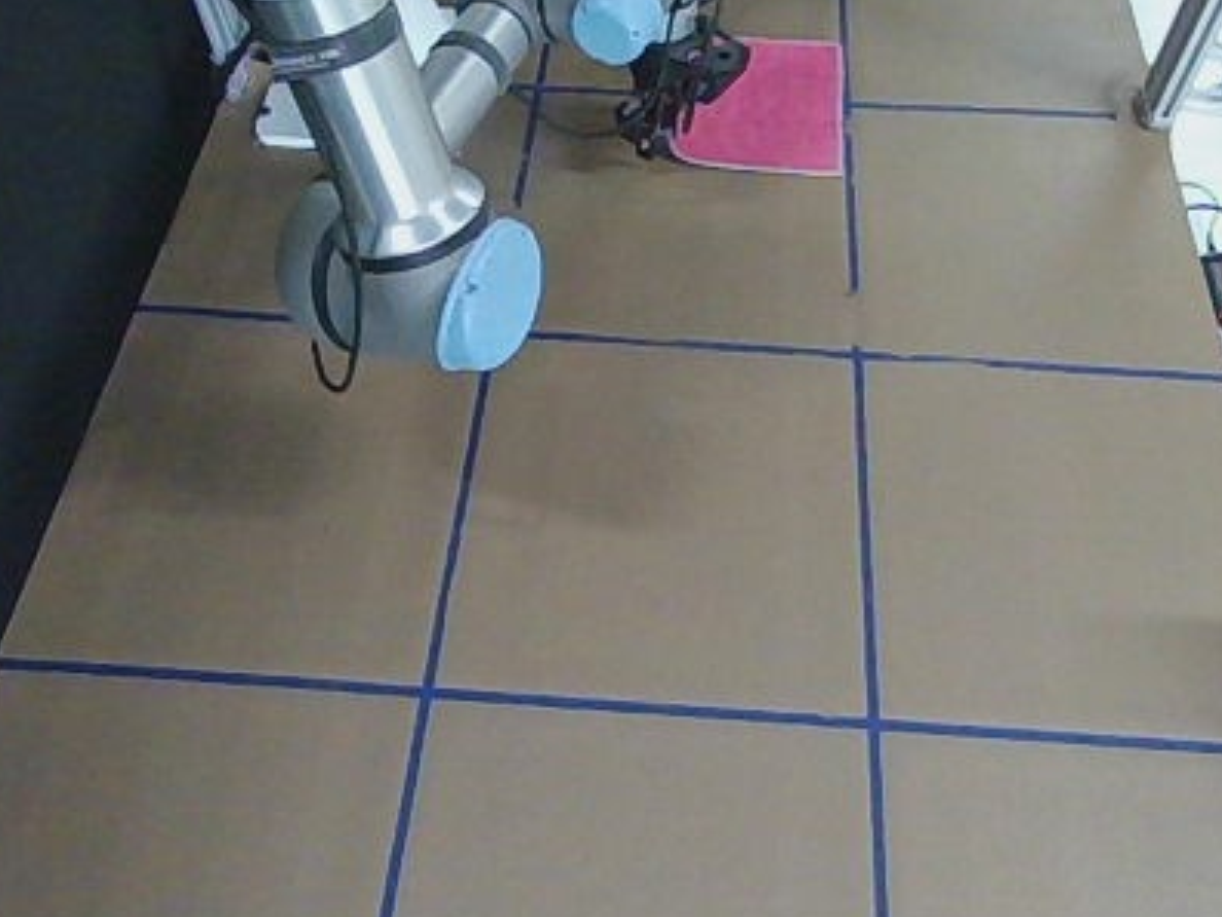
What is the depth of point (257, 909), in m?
0.918
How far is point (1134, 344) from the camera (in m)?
1.243
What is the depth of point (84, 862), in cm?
94.0
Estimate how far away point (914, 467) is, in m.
1.153
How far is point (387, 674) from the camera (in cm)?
102.9
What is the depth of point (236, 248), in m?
1.316
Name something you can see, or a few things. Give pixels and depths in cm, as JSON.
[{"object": "pink and grey towel", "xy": [782, 109], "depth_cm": 144.8}, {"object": "grabber reach tool", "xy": [1220, 75], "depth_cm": 163.1}]
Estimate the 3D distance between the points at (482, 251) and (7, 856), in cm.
65.1
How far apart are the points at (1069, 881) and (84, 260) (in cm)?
122.5
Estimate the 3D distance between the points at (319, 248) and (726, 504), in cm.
47.6
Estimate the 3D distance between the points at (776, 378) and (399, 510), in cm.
41.6
